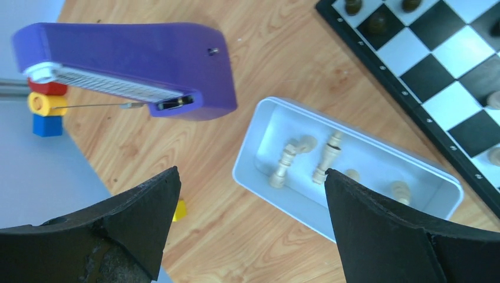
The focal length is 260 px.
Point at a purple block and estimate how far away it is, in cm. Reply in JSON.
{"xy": [130, 65], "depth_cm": 20.8}
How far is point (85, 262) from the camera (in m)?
0.07
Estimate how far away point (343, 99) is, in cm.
27.6
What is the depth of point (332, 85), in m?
0.28
